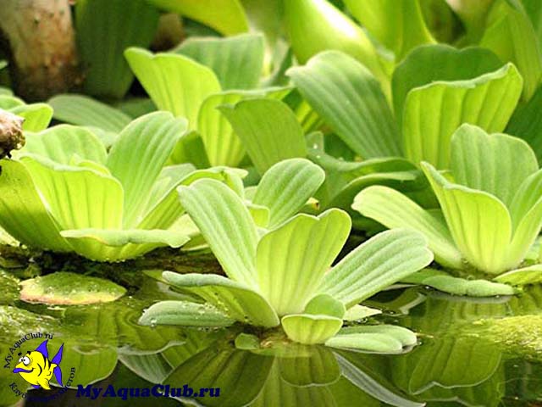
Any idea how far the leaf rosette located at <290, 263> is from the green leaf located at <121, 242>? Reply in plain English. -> Best guess: 8.7 centimetres.
